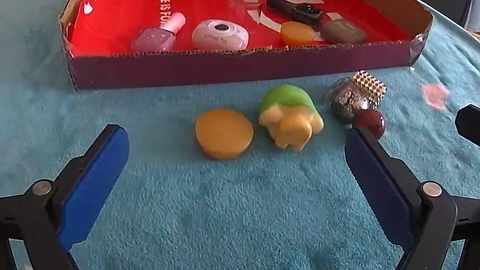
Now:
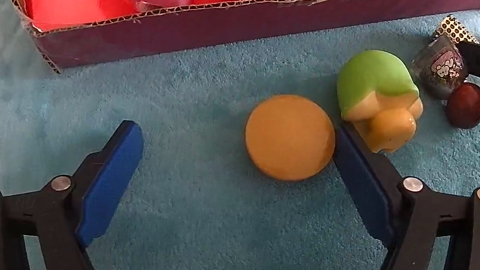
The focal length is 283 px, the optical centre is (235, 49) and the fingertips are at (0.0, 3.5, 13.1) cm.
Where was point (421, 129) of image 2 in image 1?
[329, 140]
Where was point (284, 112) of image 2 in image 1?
[220, 117]
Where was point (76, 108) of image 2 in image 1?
[87, 112]
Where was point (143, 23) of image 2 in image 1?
[140, 60]
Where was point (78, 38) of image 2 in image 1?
[96, 67]
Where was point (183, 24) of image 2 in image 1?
[164, 66]
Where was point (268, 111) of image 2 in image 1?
[209, 116]
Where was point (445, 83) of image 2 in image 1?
[348, 110]
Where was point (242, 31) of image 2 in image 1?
[201, 76]
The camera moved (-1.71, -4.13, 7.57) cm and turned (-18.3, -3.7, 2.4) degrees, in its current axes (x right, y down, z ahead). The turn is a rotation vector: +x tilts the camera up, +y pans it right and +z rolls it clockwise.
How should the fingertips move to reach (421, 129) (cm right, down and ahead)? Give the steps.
Match in image 1: (329, 140)
Lens distortion: large, but it mostly cancels out here
Corrected for the turn = (329, 140) rotated by (18.3, 3.7, -2.4) degrees = (347, 43)
Disparity in y = 43 - 129 = -86 px
Pixels from centre = 43 - 49 = -6 px
Depth = (focal length × move down - pixels from centre × move ahead) / disparity = (283 × (-4.13) - (-6) × 7.57) / (-86) = (-1168.79 - (-45.42)) / (-86) = -1123.37 / (-86) = 13.1 cm
Right of the camera ≈ 10.7 cm
Down from the camera ≈ 4.5 cm
From the fingertips = (right, down, depth) - fingertips = (10.7, 4.5, 13.1) - (0.0, 3.5, 13.1) = (10.7, 1.0, 0.0) cm
Between the fingers? no
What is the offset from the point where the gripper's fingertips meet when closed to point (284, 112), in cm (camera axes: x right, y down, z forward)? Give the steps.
Match in image 1: (220, 117)
Lens distortion: small
Corrected for the turn = (220, 117) rotated by (18.3, 3.7, -2.4) degrees = (239, 25)
Disparity in y = 25 - 112 = -87 px
Pixels from centre = 25 - 49 = -24 px
Depth = (focal length × move down - pixels from centre × move ahead) / disparity = (283 × (-4.13) - (-24) × 7.57) / (-87) = (-1168.79 - (-181.68)) / (-87) = -987.11 / (-87) = 11.3 cm
Right of the camera = (x - centre x) × depth / focal length = (284 - 235) × 11.3 / 283 = 2.0 cm
Down from the camera = (y - centre y) × depth / focal length = (112 - 49) × 11.3 / 283 = 2.5 cm
From the fingertips = (right, down, depth) - fingertips = (2.0, 2.5, 11.3) - (0.0, 3.5, 13.1) = (2.0, -1.0, -1.8) cm
Between the fingers? maybe
